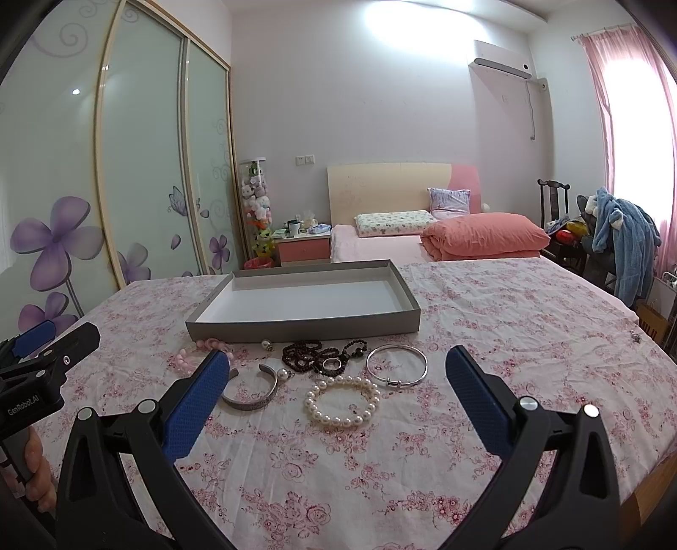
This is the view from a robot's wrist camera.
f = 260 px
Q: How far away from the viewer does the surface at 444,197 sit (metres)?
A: 2.123 m
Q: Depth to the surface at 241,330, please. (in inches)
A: 12.5 in
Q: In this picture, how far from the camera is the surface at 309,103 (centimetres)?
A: 201.3 cm
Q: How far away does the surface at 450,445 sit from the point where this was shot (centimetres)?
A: 16.5 cm
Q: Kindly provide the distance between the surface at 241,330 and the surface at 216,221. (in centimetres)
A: 183.7 cm
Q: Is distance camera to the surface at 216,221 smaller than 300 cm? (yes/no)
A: Yes
